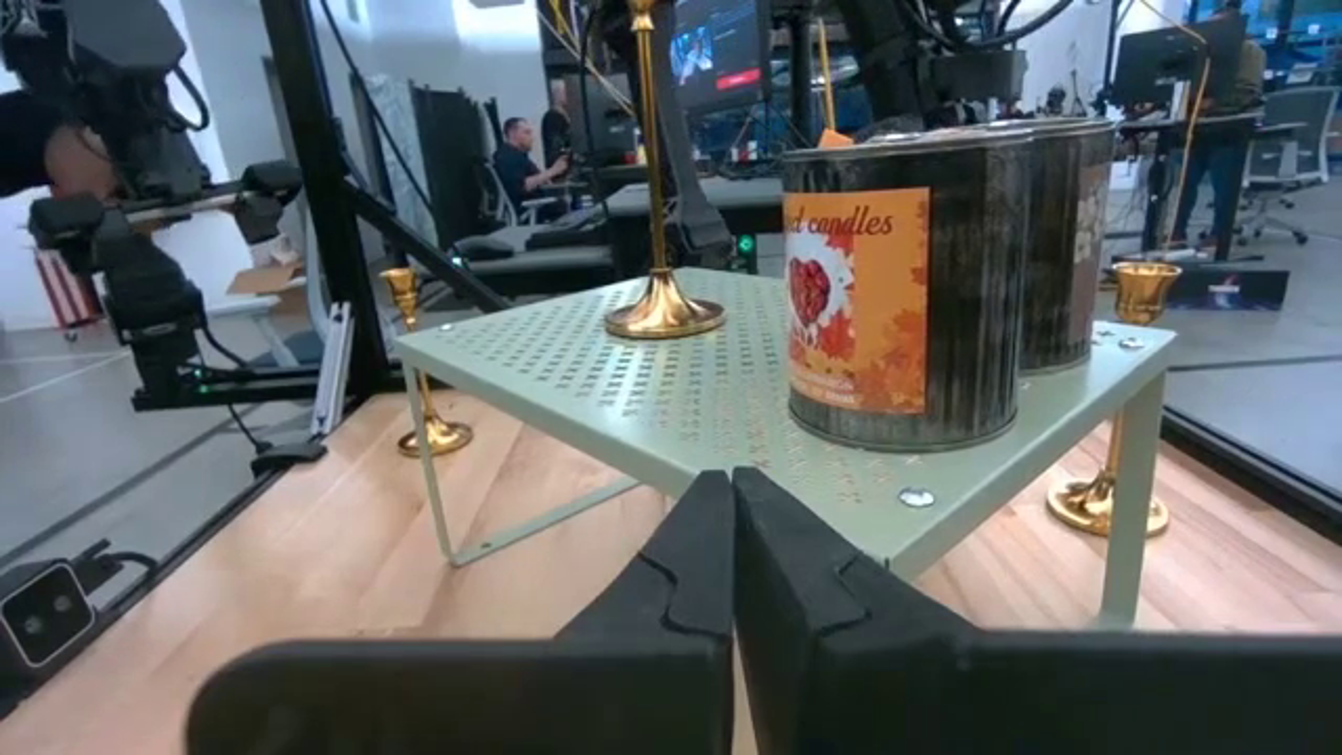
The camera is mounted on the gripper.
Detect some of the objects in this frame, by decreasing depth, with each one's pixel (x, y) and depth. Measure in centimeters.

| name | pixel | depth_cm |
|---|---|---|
| office chair | [1275, 168] | 415.4 |
| computer monitor | [1148, 66] | 362.7 |
| cardboard box | [1208, 286] | 359.8 |
| gold candlestick | [443, 437] | 62.0 |
| gold candlestick | [1143, 288] | 38.0 |
| green perforated metal stand | [663, 414] | 25.0 |

